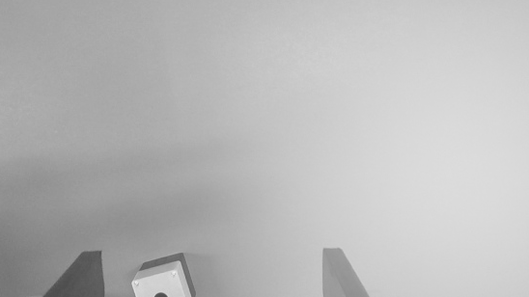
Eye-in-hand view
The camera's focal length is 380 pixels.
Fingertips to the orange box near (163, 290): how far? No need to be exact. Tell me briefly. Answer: From the end effector fingertips to the orange box near (163, 290) it is 442mm.
